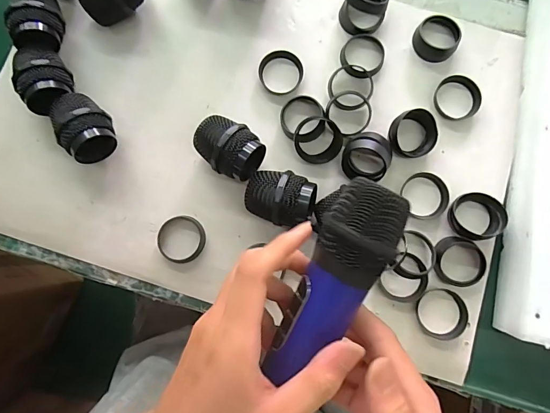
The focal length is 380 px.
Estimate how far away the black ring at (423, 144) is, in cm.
36.2
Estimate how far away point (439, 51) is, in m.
0.37
